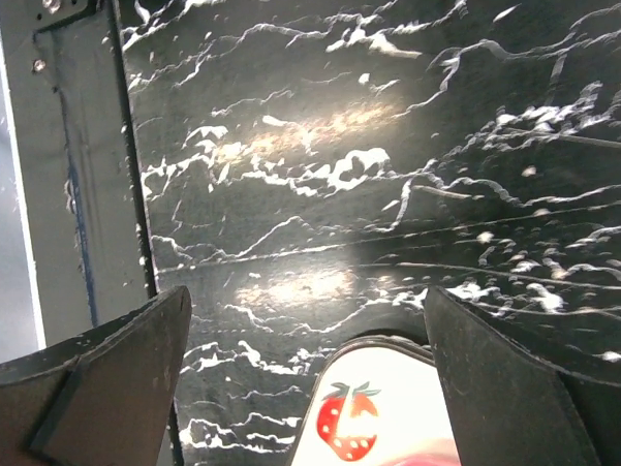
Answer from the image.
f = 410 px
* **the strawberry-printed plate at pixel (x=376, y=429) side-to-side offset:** right by 0.048 meters
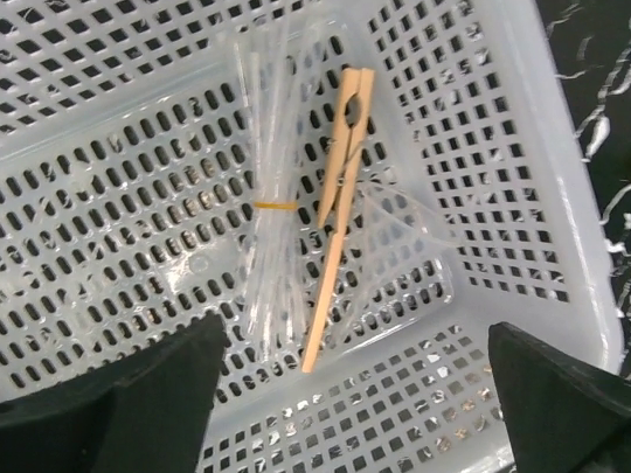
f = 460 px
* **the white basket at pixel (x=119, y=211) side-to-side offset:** left by 0.135 meters
